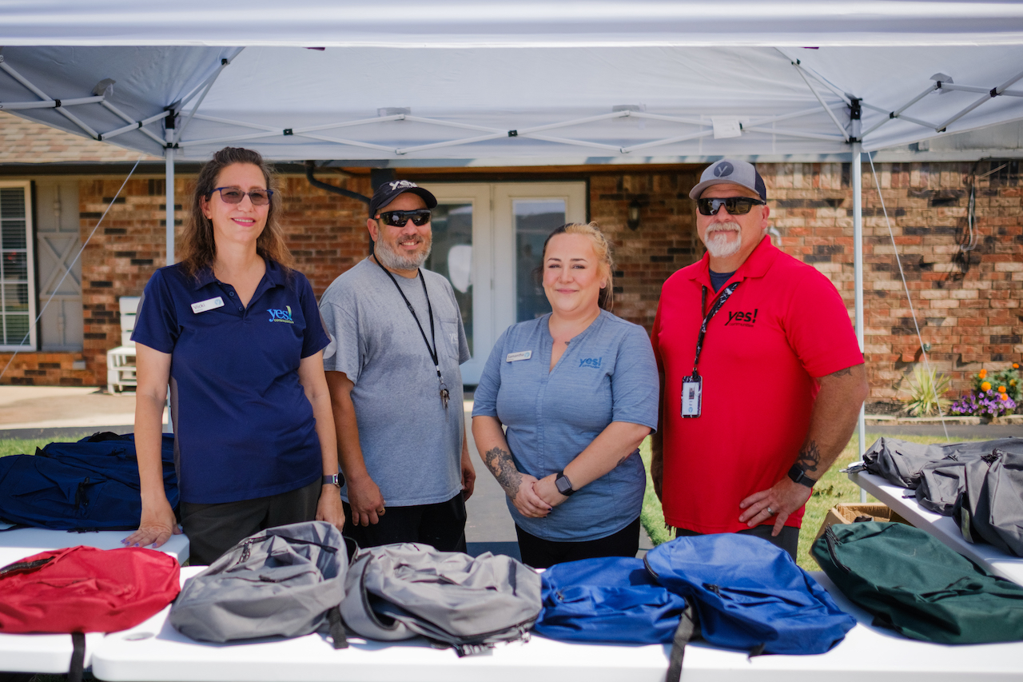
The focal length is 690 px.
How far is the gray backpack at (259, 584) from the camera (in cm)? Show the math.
Endpoints: (177, 596), (344, 595)
Physical span ~ 35.7 cm
Span in the image = sqrt((344 - 177)**2 + (596 - 595)**2) = 167 px
Depth = focal length * physical span / span in the image = 690 * 35.7 / 167 = 147.5 cm
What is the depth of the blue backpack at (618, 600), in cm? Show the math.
Endpoints: (541, 597), (684, 602)
Physical span ~ 31.1 cm
Span in the image = sqrt((684 - 541)**2 + (602 - 597)**2) = 143 px
Depth = focal length * physical span / span in the image = 690 * 31.1 / 143 = 150.1 cm
